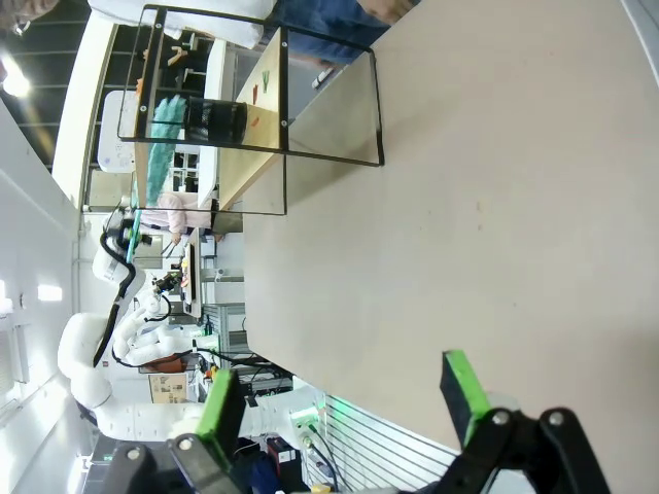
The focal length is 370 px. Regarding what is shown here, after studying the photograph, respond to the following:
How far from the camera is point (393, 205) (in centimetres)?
50.9

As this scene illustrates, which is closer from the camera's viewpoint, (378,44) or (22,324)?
(378,44)

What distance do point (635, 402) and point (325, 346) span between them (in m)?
0.554

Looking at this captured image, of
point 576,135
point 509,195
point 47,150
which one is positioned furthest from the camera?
point 47,150

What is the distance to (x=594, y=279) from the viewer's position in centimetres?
25.3

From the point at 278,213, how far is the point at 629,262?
802 millimetres

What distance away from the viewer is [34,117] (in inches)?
132.34

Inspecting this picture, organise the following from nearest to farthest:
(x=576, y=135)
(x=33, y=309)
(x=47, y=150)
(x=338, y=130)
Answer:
(x=576, y=135)
(x=338, y=130)
(x=33, y=309)
(x=47, y=150)

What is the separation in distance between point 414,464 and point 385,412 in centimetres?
25.0

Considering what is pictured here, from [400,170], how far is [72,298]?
17.977 feet

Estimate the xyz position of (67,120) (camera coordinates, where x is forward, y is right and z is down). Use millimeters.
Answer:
(3676, -3369, -1713)

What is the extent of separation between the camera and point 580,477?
2.69 inches

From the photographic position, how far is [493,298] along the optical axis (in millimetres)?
354

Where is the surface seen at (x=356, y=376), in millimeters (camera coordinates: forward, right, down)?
(595, 44, 203)

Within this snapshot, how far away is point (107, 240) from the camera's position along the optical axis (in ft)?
3.130

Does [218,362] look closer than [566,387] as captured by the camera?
No

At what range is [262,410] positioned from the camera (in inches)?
38.26

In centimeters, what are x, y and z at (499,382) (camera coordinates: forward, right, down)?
(34.0, 17.5, 13.2)

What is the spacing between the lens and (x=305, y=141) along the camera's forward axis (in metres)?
0.780

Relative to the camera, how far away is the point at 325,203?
0.692 metres

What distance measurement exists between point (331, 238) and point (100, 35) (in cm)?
507.4

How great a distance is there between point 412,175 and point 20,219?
3831mm
